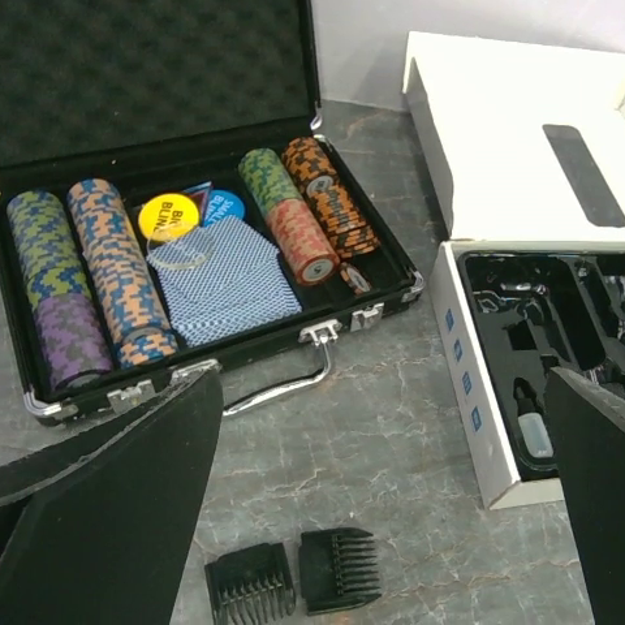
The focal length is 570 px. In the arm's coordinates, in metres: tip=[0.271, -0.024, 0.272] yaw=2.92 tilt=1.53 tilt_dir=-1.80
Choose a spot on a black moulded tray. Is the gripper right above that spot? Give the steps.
Black moulded tray: pixel (624, 318)
Where the gripper would land: (314, 589)
Offset right in the image ≈ 0.238 m
Offset up in the image ≈ 0.202 m
Image right, in the arm's axes = (cos(yaw), sin(yaw)) = (cos(2.92), sin(2.92)) = (-0.976, 0.220)
Image up, in the arm's axes = (-sin(yaw), cos(yaw)) = (-0.220, -0.976)
Move = offset right * image right + offset up * image up = 0.238 * (-0.976, 0.220) + 0.202 * (-0.220, -0.976) = (-0.277, -0.145) m
Goal = tip + move = (0.271, -0.024) + (-0.277, -0.145) = (-0.006, -0.169) m
Distance to move = sqrt((-0.277)^2 + (-0.145)^2) = 0.313 m
Lined up (within 0.02 m)? 0.313 >= 0.02, so no
